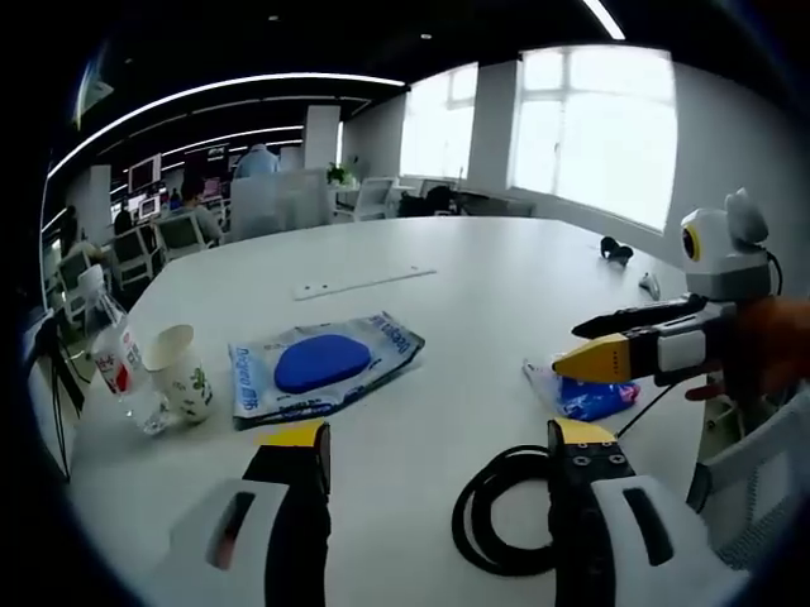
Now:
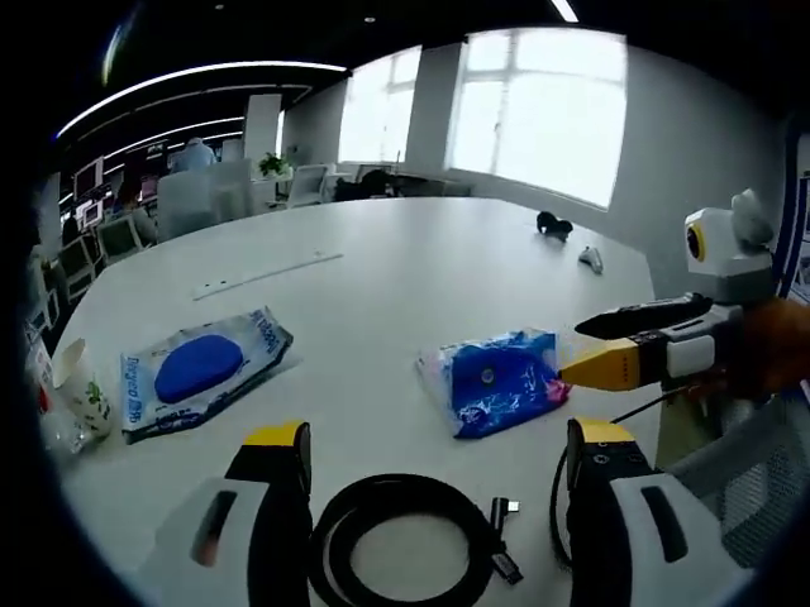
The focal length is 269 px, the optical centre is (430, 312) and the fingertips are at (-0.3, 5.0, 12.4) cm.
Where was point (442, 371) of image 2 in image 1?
[552, 375]
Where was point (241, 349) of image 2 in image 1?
[369, 349]
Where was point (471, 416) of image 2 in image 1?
[571, 410]
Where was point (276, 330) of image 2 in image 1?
[406, 334]
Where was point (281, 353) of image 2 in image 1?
[413, 354]
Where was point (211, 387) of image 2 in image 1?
[341, 381]
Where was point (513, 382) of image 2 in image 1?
[597, 385]
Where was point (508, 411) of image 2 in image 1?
[594, 408]
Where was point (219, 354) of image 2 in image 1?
[345, 352]
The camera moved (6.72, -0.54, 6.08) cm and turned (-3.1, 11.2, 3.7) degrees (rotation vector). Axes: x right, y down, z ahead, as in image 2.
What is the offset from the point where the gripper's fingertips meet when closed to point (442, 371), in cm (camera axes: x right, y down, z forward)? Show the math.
In image 1: (552, 375)
Lens distortion: too large to triangulate
Depth by eye: about 21.3 cm
Right of the camera = (x - centre x) * depth / focal length = (442 - 430) * 21.3 / 269 = 1.0 cm
Down from the camera = (y - centre y) * depth / focal length = (371 - 312) * 21.3 / 269 = 4.7 cm
From the fingertips = (right, down, depth) - fingertips = (1.0, 4.7, 21.3) - (-0.3, 5.0, 12.4) = (1.3, -0.3, 8.9) cm
Between the fingers? no
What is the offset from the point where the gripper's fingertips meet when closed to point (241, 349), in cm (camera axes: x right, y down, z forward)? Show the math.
In image 1: (369, 349)
Lens distortion: too large to triangulate
Depth by eye: about 22.3 cm
Right of the camera: about -19.3 cm
Down from the camera: about 3.8 cm
From the fingertips = (right, down, depth) - fingertips = (-19.3, 3.8, 22.3) - (-0.3, 5.0, 12.4) = (-19.0, -1.2, 9.9) cm
Between the fingers? no
